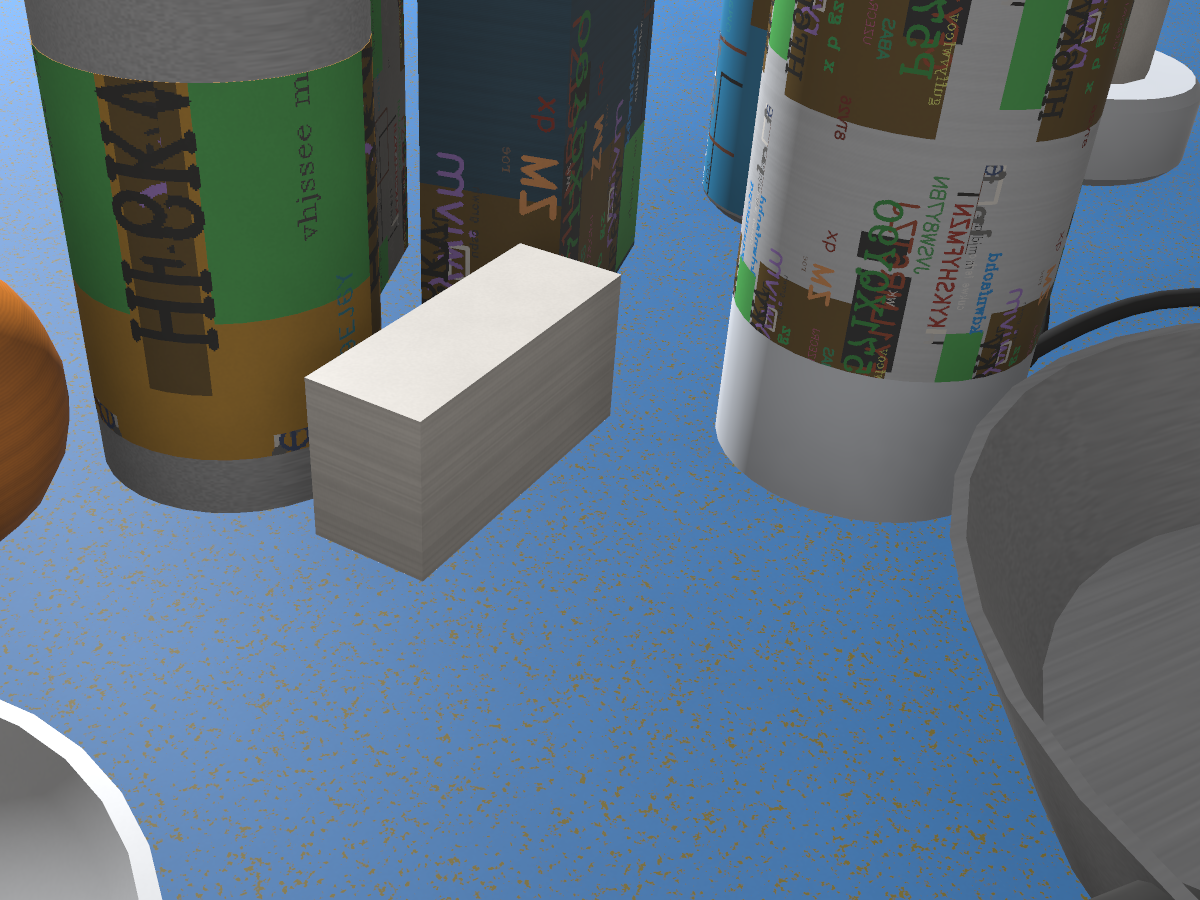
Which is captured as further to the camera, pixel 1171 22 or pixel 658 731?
pixel 1171 22

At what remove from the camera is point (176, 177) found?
25.9cm

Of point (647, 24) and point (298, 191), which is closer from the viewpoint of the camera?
point (298, 191)

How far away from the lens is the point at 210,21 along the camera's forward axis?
0.798 feet

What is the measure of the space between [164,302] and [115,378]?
0.094 ft

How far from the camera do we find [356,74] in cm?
27.2

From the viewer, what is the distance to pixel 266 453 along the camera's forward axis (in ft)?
0.98

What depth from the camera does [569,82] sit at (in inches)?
12.57

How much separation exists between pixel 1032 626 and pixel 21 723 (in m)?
0.19

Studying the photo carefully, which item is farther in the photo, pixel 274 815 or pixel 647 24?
pixel 647 24

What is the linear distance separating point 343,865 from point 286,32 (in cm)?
15.5

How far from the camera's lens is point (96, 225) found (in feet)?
0.89

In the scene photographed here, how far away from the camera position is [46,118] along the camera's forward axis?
10.60 inches

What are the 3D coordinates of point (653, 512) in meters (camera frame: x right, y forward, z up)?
(0.013, 0.316, -0.015)

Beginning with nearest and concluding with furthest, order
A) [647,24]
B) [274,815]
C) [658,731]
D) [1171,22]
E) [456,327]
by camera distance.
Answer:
[274,815] < [658,731] < [456,327] < [647,24] < [1171,22]

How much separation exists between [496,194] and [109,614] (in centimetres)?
14.2

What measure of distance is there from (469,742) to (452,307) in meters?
0.11

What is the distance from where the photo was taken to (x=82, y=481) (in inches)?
12.26

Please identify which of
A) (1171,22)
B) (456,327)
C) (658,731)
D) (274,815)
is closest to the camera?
(274,815)

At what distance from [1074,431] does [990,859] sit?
10.7 centimetres

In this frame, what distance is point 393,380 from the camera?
27.8cm

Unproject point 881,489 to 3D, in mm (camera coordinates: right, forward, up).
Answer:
(68, 313, -9)

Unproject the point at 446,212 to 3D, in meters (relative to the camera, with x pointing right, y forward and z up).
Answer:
(-0.041, 0.345, 0.063)
